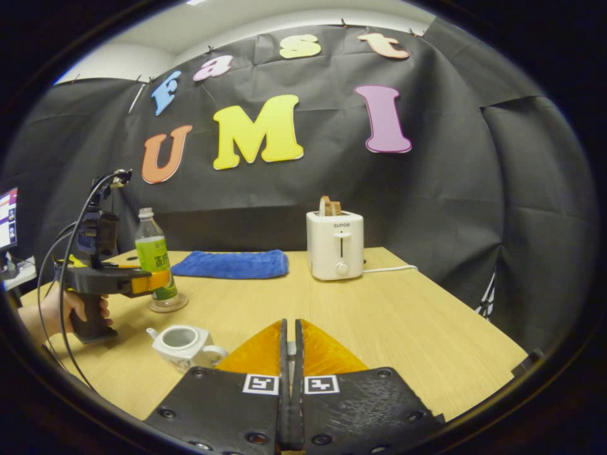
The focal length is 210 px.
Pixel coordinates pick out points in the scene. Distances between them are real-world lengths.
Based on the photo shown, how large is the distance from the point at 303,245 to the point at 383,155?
0.444 meters

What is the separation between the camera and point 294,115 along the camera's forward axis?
0.637 m

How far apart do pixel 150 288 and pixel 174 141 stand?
83.6 cm

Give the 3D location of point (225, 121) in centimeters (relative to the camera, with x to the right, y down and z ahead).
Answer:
(-31.9, -50.9, 68.6)

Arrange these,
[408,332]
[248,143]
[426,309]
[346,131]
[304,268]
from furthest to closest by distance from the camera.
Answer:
1. [248,143]
2. [346,131]
3. [304,268]
4. [426,309]
5. [408,332]

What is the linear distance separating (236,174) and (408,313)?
712mm

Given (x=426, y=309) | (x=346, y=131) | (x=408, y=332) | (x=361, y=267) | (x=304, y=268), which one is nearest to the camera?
(x=408, y=332)

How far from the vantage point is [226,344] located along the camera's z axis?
0.723 feet

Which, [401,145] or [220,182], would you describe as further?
[220,182]

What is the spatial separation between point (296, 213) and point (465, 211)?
0.604 metres

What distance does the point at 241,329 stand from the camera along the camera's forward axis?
0.860ft

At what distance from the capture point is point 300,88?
2.039 feet

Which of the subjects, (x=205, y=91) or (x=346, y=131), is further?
(x=205, y=91)

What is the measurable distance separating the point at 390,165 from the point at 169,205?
890 millimetres

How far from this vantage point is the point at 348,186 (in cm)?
64.2

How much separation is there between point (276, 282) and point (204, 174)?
22.48 inches

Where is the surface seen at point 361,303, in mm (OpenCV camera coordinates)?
(108, 157, 338)

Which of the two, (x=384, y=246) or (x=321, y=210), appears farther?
(x=384, y=246)

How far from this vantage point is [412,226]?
24.55 inches

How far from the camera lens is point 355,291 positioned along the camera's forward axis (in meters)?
0.392

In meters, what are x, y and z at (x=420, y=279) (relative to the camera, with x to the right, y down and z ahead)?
(0.280, 0.137, 0.409)

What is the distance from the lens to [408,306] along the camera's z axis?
30.0 centimetres

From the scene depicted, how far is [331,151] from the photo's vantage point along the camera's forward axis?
628 mm
